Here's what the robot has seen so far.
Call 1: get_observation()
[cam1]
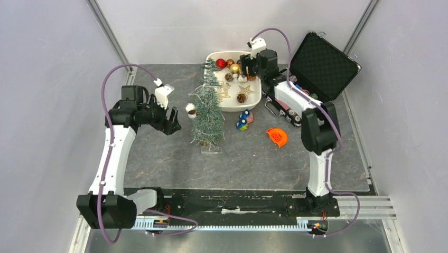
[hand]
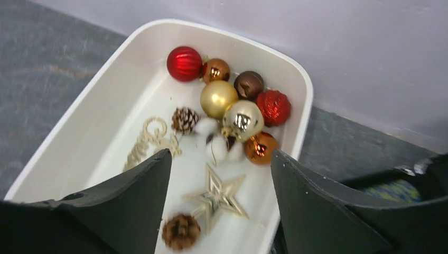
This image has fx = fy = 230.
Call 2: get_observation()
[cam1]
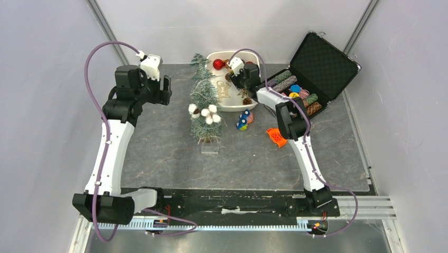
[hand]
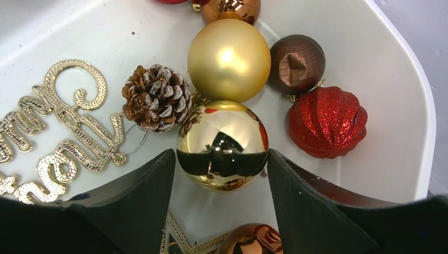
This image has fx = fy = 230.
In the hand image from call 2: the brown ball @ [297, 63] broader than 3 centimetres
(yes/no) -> yes
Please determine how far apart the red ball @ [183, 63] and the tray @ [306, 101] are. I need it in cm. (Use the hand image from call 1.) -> It comes to 18.7 centimetres.
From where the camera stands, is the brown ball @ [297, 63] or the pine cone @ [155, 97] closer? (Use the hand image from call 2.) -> I'd say the pine cone.
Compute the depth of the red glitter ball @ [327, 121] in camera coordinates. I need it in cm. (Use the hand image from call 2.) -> About 15.5 centimetres from the camera.
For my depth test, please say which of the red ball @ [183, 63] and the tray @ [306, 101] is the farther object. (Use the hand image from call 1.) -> Probably the red ball.
